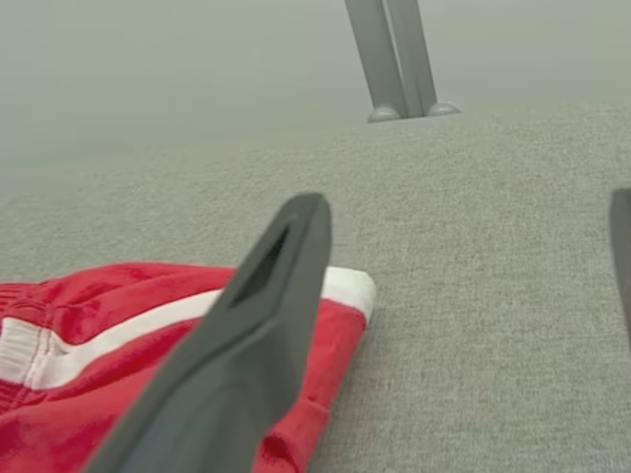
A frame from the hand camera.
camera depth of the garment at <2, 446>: 22.7 cm
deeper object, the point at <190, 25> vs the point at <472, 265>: the point at <190, 25>
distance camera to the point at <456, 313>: 28.7 cm
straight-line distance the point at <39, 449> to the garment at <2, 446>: 1.0 cm
